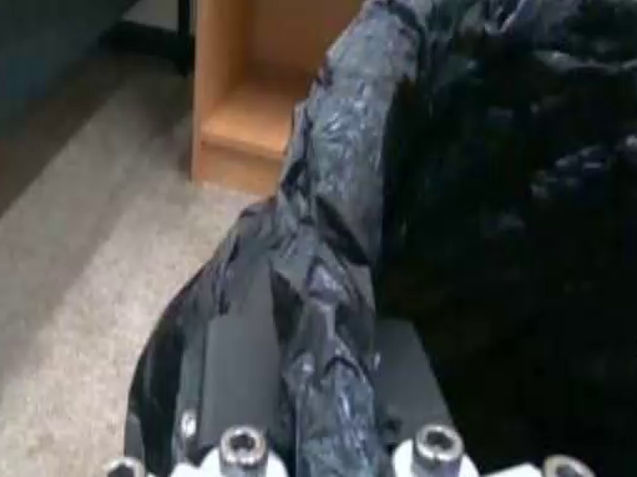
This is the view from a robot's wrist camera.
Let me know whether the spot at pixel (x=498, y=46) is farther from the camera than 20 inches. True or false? false
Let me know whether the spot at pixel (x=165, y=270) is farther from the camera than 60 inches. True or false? false
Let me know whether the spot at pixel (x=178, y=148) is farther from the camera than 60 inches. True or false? false
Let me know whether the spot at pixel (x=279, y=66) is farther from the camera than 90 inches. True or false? false
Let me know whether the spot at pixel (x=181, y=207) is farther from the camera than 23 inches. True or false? true
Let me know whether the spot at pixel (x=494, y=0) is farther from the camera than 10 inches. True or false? false
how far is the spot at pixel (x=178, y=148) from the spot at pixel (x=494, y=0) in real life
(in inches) Measured in 3D, the distance from the spot at pixel (x=494, y=0) to the spot at pixel (x=178, y=148) is 36.4 inches.
